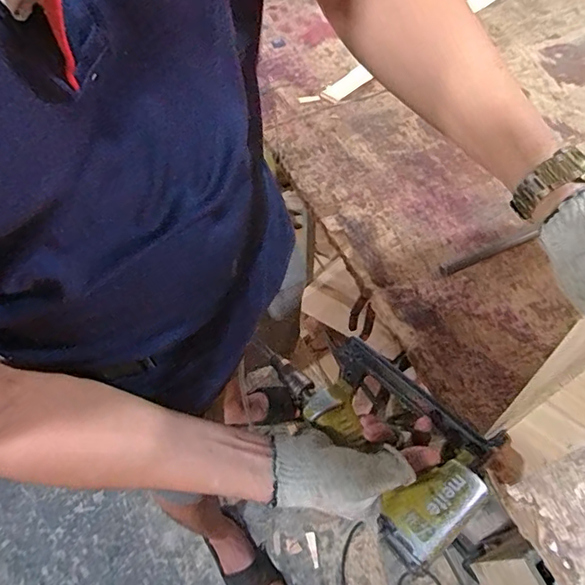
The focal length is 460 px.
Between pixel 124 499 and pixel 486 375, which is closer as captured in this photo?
pixel 486 375

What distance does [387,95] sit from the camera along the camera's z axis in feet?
2.675

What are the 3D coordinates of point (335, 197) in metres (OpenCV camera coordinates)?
(0.066, -0.145, 0.702)

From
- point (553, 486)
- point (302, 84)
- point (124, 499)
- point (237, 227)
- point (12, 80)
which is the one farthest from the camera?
point (124, 499)

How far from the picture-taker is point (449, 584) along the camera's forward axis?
3.539 ft

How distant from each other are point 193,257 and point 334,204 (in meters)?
0.385

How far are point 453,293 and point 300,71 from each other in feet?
1.705

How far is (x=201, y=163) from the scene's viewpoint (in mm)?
336

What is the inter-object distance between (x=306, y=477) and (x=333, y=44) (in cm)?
83.5

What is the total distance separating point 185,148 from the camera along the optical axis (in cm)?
32.3

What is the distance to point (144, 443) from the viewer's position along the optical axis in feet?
1.237

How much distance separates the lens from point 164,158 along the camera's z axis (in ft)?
1.023

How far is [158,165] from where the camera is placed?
1.018ft

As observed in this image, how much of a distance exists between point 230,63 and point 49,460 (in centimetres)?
32.8

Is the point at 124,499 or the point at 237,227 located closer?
the point at 237,227

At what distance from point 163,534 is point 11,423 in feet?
3.103

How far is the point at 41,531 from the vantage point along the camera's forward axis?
112.5 cm

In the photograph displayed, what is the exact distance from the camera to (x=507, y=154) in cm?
30.5

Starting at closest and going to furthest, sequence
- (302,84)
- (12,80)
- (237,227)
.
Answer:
1. (12,80)
2. (237,227)
3. (302,84)

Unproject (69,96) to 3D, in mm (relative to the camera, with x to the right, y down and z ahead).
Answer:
(-99, -87, 204)

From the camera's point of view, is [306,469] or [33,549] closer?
[306,469]

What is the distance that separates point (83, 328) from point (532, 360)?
0.497 metres

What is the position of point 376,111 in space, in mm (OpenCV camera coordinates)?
(147, -316, 802)
